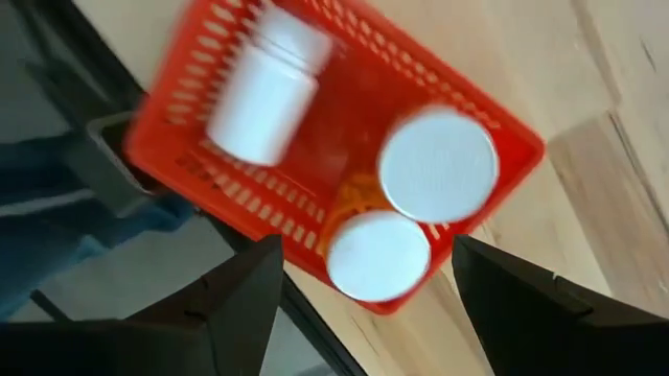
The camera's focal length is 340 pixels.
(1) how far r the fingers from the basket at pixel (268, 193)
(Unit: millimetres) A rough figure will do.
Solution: The basket is 97 mm away.
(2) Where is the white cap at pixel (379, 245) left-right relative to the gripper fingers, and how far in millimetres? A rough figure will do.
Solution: It comes to 6 mm to the right.
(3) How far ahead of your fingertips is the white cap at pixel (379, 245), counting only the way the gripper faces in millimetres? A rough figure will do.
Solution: Roughly 31 mm ahead of the tips.
